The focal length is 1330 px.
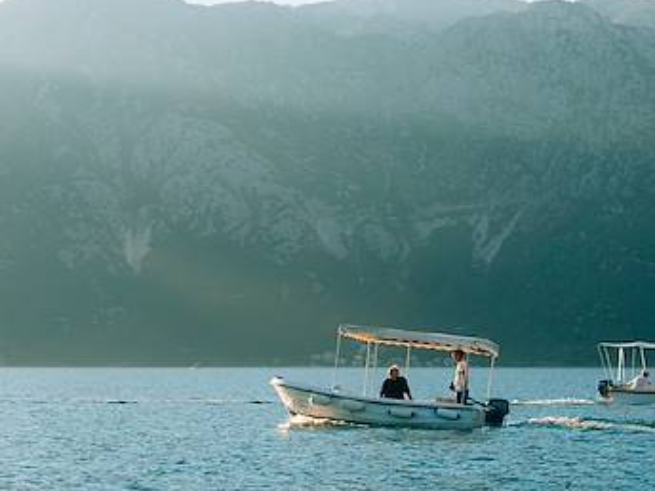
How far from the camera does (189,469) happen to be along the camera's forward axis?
59935 millimetres

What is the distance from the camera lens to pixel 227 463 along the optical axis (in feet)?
206

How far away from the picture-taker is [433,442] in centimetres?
7391

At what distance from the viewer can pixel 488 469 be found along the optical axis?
59766mm

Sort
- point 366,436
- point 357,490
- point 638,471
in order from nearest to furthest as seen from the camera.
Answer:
point 357,490
point 638,471
point 366,436

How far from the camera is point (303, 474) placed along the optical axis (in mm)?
56268

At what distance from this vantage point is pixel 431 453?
219 ft

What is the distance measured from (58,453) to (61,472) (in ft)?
38.2

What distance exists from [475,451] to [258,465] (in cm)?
1310

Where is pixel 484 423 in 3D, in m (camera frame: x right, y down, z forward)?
(9.15, 10.46, 79.14)

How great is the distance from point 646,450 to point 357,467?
20763mm

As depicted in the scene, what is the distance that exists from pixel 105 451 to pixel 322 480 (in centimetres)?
2085

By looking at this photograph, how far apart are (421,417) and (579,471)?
17145 millimetres

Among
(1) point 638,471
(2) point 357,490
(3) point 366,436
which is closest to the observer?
(2) point 357,490

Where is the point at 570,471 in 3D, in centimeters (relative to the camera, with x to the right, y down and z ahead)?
(1071, 1004, 6024)

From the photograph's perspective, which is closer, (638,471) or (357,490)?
(357,490)

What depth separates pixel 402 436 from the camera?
76.8m

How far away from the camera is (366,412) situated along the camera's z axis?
77490 mm

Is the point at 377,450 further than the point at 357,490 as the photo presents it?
Yes

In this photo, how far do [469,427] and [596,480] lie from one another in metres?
22.5

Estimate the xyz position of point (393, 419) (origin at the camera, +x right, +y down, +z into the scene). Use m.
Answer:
(3.71, 9.95, 76.49)

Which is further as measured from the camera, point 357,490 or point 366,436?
point 366,436

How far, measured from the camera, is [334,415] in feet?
262
